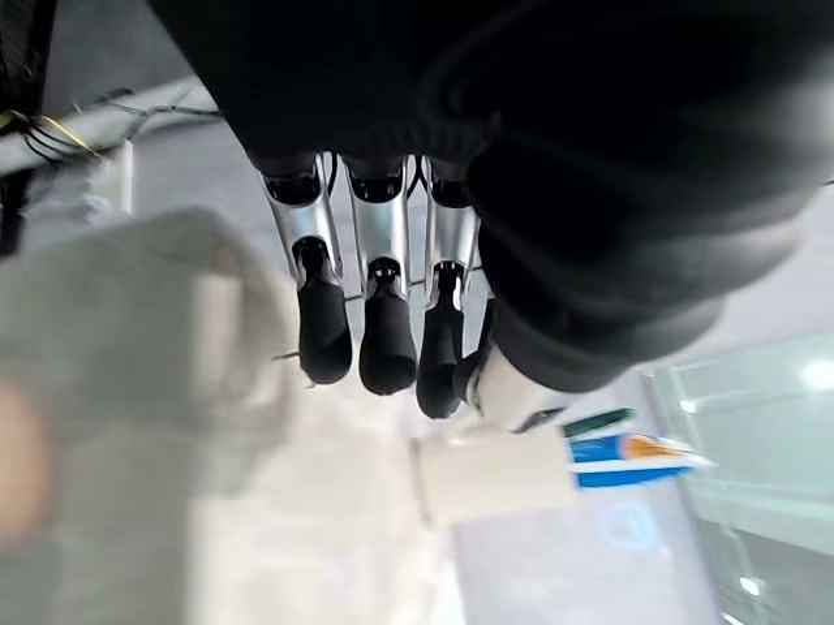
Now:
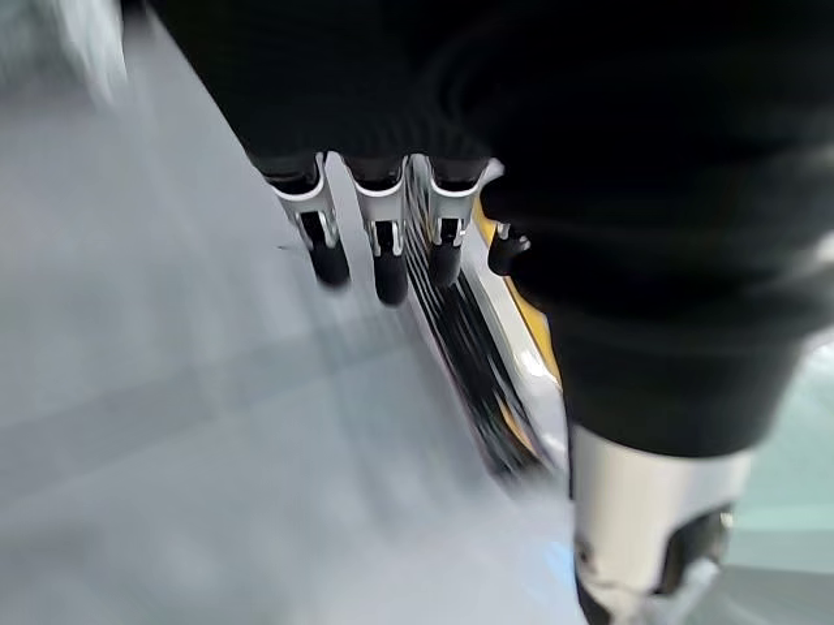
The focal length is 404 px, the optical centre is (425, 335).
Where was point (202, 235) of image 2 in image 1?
hidden
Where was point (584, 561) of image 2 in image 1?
on the gripper
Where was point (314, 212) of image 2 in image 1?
on the gripper
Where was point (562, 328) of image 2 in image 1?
on the gripper
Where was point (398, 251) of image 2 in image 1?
on the gripper
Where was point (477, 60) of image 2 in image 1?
on the gripper
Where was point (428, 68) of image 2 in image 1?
on the gripper
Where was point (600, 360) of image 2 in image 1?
on the gripper
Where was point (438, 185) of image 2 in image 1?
on the gripper
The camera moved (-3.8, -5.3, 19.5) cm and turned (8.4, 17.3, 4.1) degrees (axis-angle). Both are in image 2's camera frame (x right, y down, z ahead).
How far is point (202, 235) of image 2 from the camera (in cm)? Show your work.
In image 1: hidden, so can't triangulate
Estimated depth ~ 48.2 cm
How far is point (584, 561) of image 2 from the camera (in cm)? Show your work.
In image 1: it moves with the camera, so can't triangulate
Estimated depth ~ 10.5 cm
